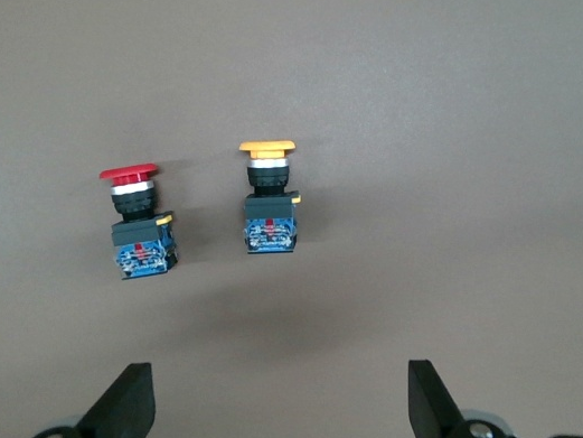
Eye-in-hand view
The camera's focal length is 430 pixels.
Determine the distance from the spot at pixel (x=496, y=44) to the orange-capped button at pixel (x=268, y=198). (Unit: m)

0.201

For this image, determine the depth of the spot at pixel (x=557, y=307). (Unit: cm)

33.3

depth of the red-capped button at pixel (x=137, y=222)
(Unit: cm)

30.2

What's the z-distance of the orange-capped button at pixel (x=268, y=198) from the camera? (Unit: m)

0.300

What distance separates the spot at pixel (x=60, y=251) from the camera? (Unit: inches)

13.1

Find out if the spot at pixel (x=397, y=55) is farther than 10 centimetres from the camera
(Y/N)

Y

